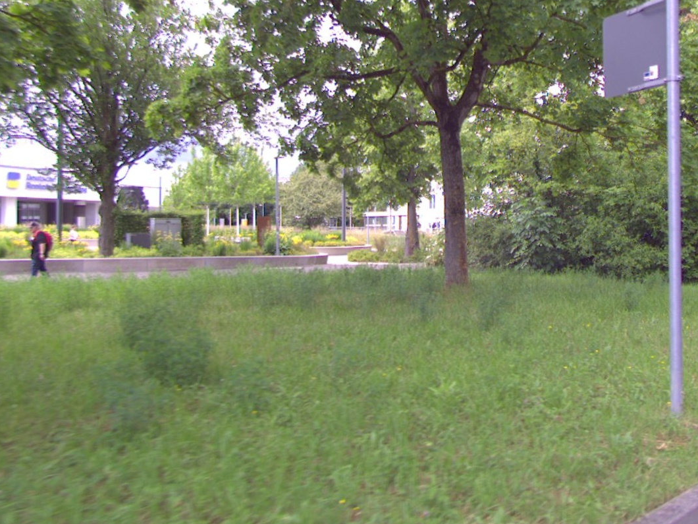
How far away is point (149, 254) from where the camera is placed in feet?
74.8

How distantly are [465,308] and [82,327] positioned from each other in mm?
4964

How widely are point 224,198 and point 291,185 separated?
16.5 m

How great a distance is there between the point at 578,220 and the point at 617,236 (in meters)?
1.79

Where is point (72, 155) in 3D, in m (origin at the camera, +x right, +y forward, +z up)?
(-8.48, 20.70, 3.17)

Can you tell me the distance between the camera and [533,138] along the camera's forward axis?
1951 cm

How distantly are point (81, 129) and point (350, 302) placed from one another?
1469cm

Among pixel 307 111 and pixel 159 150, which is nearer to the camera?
pixel 307 111

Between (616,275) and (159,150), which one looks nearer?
(616,275)

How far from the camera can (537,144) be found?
1895cm

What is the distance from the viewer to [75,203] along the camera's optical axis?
64.3m

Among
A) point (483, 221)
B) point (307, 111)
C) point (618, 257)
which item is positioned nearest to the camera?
point (307, 111)

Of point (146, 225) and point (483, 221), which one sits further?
point (146, 225)

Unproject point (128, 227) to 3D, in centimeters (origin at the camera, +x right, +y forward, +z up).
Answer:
(-823, 2530, 130)

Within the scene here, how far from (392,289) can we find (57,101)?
1463 cm

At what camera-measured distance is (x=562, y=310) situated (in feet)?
28.8

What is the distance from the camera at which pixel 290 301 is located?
406 inches

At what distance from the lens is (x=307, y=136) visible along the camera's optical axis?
15143 mm

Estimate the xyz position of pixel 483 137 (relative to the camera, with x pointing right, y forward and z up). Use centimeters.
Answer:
(527, 2492, 466)

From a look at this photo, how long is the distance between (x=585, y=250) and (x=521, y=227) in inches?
77.7

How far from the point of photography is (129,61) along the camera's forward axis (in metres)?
19.6

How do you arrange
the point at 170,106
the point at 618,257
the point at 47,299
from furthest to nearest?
the point at 618,257
the point at 170,106
the point at 47,299

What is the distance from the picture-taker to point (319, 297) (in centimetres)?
1081
